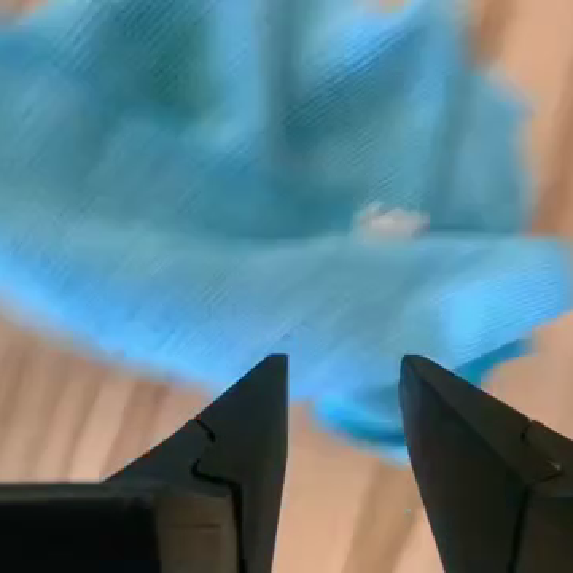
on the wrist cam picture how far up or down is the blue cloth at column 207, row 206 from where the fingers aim 2.4cm up
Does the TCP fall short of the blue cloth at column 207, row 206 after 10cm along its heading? no
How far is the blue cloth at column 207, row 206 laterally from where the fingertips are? 4.3cm left
